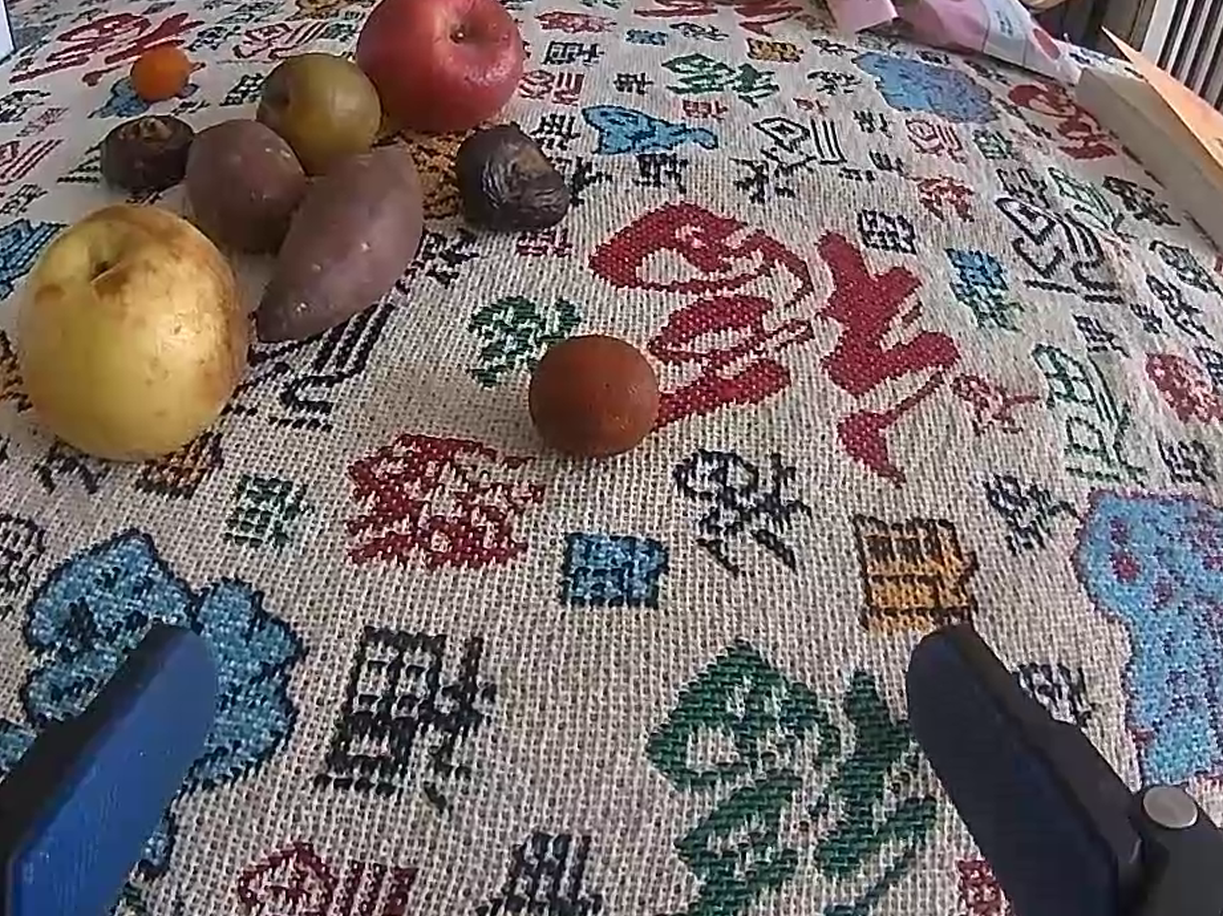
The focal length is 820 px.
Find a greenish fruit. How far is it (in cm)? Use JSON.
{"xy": [318, 113], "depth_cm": 27.6}
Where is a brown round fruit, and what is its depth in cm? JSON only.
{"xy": [591, 394], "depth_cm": 19.1}
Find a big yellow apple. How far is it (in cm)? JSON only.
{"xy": [130, 332], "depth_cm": 16.8}
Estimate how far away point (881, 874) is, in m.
0.130
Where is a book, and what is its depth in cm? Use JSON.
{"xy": [1221, 161], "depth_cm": 31.8}
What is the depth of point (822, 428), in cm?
21.4
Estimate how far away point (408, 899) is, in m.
0.126
